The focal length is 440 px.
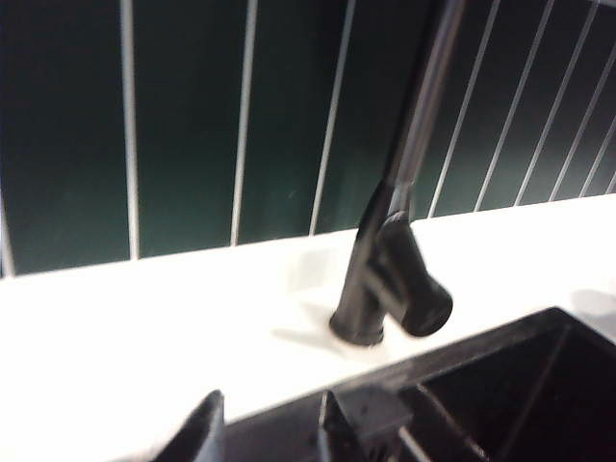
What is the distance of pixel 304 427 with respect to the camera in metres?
0.28

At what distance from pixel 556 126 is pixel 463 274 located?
0.21 metres

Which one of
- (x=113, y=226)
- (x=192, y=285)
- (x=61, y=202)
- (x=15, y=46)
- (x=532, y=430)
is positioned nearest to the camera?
(x=15, y=46)

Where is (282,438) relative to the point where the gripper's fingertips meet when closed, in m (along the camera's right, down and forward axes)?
(-0.012, 0.090, 0.178)

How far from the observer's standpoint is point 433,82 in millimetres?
278

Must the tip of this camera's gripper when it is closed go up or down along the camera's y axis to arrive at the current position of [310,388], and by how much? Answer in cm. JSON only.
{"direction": "down", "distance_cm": 7.6}

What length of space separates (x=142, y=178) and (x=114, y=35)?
0.09 metres

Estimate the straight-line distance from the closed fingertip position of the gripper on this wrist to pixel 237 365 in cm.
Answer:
24.6

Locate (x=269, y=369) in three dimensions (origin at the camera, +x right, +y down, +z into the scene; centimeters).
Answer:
(-3.5, 10.3, 33.0)

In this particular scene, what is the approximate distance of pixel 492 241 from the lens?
0.56 meters

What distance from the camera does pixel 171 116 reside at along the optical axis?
288mm

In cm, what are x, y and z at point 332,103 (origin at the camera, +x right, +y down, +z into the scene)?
(1.3, -10.2, 34.5)

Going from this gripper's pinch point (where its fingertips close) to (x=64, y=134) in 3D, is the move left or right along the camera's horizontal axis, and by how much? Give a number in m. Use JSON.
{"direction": "left", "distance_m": 0.140}

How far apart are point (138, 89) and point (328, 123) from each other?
0.15 meters

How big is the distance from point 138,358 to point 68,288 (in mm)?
69

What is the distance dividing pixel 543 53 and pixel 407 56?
0.19m

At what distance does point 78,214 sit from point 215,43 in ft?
0.47

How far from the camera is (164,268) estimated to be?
1.100 ft

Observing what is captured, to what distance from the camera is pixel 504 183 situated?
529mm

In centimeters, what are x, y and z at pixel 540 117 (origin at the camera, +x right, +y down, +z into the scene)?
(25.5, -13.0, 50.1)

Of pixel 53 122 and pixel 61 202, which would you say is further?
pixel 61 202

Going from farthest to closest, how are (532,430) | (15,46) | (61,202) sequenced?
(532,430) > (61,202) > (15,46)

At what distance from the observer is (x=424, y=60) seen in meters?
0.27

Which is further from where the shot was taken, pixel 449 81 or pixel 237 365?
pixel 449 81

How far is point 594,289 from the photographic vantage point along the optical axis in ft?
1.71

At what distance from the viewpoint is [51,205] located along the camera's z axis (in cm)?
27.7

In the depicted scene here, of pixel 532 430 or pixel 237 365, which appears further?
pixel 532 430
